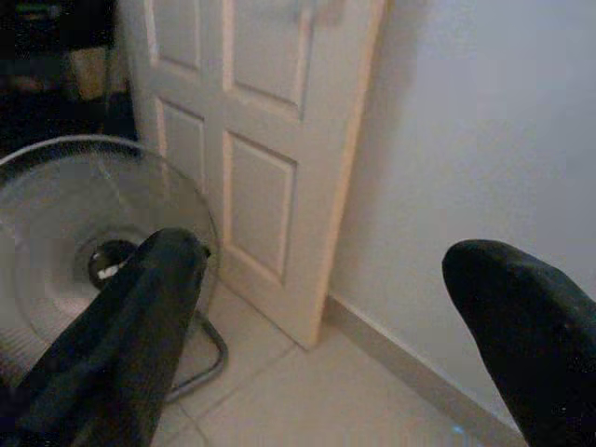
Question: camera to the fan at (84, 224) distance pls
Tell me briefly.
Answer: Estimated at 60.1 centimeters.

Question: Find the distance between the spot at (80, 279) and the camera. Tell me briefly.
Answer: About 59.3 centimeters from the camera.

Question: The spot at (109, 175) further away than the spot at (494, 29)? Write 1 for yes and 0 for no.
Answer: 1

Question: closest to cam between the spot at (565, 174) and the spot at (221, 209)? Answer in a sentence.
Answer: Pretty sure it's the spot at (565, 174).

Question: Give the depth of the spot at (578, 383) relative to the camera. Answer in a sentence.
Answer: The depth is 6.5 centimeters.

